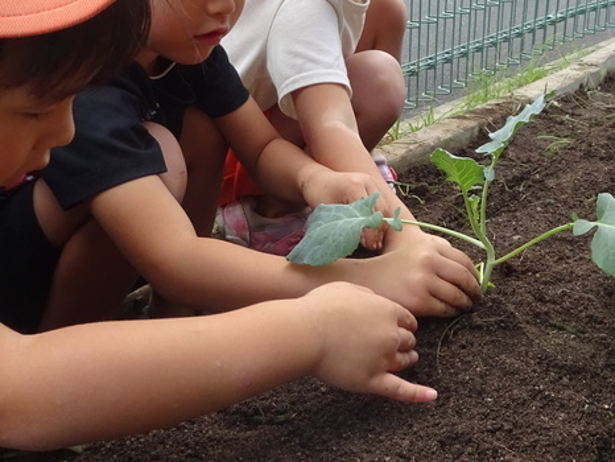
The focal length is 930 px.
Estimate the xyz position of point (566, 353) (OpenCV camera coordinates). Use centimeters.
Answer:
(39, 18, 140)

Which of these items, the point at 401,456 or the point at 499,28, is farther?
the point at 499,28

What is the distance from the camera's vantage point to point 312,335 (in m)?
1.15

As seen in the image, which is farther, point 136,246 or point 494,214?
point 494,214

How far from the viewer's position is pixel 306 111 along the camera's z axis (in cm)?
179

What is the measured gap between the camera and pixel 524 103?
2.68m

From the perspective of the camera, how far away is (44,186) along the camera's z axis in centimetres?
142

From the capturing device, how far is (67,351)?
1.05 meters

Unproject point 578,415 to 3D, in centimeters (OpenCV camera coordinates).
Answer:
(37, 25, 126)

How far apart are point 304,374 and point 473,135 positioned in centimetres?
148

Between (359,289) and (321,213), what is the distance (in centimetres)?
17

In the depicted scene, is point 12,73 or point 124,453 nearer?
point 12,73

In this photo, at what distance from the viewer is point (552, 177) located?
2158mm

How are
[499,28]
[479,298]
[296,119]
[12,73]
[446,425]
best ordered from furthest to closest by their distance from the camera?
[499,28]
[296,119]
[479,298]
[446,425]
[12,73]

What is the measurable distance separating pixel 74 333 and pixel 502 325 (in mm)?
693

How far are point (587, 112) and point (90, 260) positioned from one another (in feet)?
5.68

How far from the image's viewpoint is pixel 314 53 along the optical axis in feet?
5.89

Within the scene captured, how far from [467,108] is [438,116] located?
0.10 m

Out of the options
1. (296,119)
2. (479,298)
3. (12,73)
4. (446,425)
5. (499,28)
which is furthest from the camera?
(499,28)

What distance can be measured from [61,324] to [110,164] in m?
0.36

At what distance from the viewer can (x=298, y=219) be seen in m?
2.00

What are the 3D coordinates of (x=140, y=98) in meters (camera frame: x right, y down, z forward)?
(-0.27, -0.22, 1.53)

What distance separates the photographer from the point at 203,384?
109cm
